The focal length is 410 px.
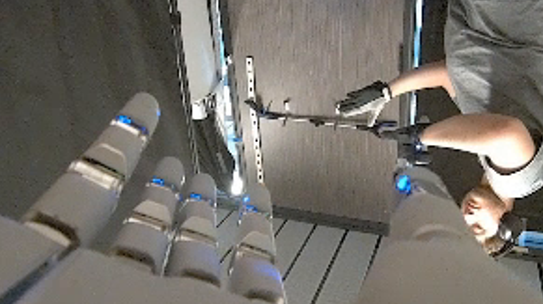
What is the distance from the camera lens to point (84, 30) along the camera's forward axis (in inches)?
35.30

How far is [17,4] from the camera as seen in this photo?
769 mm

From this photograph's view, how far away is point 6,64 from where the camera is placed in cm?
77.4

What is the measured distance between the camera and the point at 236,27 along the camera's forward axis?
2.27 meters

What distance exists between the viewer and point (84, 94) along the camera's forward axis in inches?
36.35

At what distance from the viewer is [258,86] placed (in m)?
2.39

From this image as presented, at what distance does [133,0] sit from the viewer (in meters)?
1.00

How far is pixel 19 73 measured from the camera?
796 mm

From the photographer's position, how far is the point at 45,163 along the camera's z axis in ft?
2.87

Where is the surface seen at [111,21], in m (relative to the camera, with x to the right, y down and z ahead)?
(-0.360, -0.269, 0.952)
